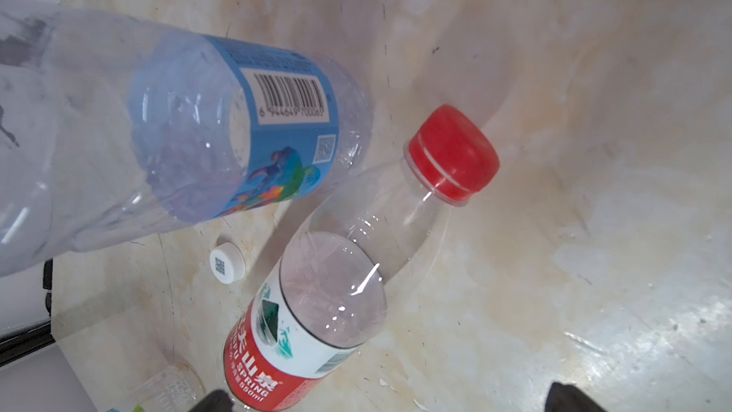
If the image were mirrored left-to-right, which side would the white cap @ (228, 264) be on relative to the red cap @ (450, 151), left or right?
Right.
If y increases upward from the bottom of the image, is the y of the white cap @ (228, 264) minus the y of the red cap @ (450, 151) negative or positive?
Negative.
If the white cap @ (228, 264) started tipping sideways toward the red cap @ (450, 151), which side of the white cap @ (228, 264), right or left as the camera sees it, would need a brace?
Right.
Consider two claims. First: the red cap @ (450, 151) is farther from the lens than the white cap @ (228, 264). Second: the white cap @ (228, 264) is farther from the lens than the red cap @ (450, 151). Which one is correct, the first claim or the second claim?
The second claim.
